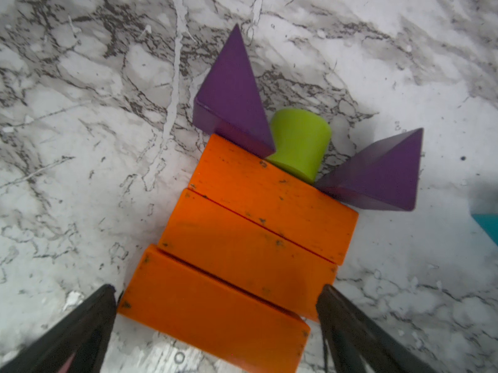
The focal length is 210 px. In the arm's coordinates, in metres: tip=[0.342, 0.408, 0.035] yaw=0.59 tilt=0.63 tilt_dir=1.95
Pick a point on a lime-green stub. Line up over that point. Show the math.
Lime-green stub: at (299, 142)
Going straight down, the gripper lands at: (220, 299)
Offset right in the image ≈ 0.040 m
Offset up in the image ≈ 0.072 m
Image right, in the arm's axes = (cos(yaw), sin(yaw)) = (cos(0.59), sin(0.59)) = (0.831, 0.556)
Image up, in the arm's axes = (-sin(yaw), cos(yaw)) = (-0.556, 0.831)
Move = offset right × image right + offset up × image up = 0.040 × (0.831, 0.556) + 0.072 × (-0.556, 0.831) = (-0.007, 0.082) m
Target = tip + move = (0.342, 0.408) + (-0.007, 0.082) = (0.335, 0.490) m
Length of the move = √((-0.007)² + 0.082²) = 0.082 m
Lined up already (within 0.02 m)? 0.082 ≥ 0.02, so no
